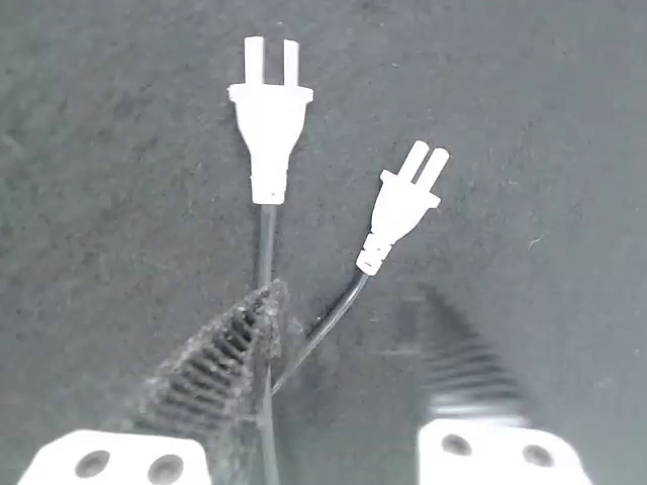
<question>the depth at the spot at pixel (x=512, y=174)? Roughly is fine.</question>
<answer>I'd estimate 21 cm.</answer>
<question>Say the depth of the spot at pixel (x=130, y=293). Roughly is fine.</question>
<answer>Approximately 15 cm.</answer>
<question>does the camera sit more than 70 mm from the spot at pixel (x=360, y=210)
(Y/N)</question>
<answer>Y</answer>
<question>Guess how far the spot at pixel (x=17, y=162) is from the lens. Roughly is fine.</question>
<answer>The depth is 14 cm.</answer>
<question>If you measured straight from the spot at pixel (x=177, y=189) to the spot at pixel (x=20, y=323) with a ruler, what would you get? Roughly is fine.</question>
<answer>Straight line: 6 cm.</answer>
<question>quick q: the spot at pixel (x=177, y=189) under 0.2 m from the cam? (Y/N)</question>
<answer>Y</answer>
